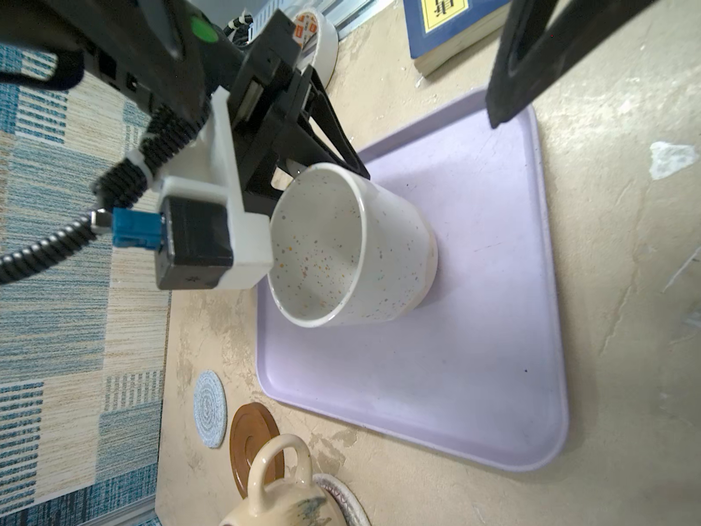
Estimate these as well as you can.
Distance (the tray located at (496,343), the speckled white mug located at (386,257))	3.6 in
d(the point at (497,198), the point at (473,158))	1.3 in
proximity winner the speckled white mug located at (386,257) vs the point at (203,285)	the point at (203,285)
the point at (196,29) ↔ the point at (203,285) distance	4.9 in
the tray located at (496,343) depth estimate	7.3 in
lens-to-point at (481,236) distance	7.8 in
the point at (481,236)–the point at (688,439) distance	5.1 in
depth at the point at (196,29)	6.0 in
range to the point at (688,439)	5.2 in
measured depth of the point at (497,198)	7.6 in
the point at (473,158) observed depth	8.2 in
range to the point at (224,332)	17.6 in
